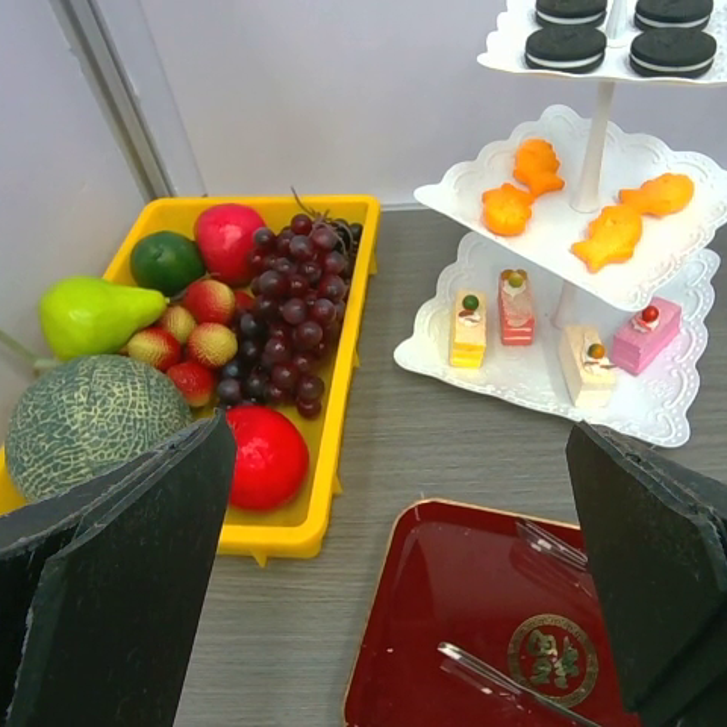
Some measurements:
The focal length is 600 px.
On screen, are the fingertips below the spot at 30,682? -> no
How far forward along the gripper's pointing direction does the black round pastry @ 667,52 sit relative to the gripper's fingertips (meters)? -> 0.258 m
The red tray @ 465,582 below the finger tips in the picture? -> yes
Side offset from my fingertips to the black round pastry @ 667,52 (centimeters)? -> right: 14.3 cm
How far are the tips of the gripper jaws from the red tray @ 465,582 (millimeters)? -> 289 mm
